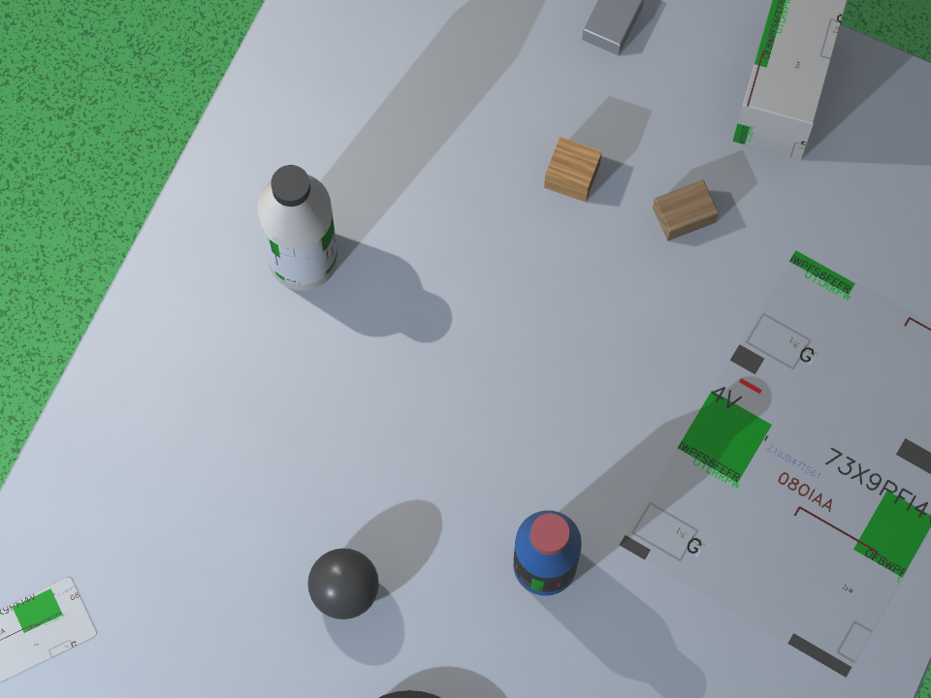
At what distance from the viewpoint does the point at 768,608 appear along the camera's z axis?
2.079 meters

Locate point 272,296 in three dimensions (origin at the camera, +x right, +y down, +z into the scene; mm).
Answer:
(-162, -44, 2156)

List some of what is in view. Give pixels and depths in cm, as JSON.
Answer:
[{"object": "bottle", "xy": [547, 553], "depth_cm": 198.2}, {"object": "box", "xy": [789, 75], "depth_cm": 213.0}]

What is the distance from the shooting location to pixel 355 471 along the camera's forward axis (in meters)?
2.112

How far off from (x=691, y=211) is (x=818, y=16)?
19.3cm

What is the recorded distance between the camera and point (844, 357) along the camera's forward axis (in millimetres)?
2142

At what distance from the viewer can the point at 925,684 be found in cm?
270.4

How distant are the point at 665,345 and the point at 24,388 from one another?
0.919m

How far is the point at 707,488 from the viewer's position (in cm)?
210.8

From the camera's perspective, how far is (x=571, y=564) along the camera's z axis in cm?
200.8

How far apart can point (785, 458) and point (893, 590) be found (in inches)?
5.48

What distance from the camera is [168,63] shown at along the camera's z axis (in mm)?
2911

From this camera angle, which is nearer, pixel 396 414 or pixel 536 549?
pixel 536 549

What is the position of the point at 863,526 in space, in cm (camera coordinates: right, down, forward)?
(32.4, 14.5, 209.9)

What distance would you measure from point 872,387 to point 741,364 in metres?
0.110

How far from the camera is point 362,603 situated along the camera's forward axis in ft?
6.679

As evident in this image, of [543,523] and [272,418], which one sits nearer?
[543,523]
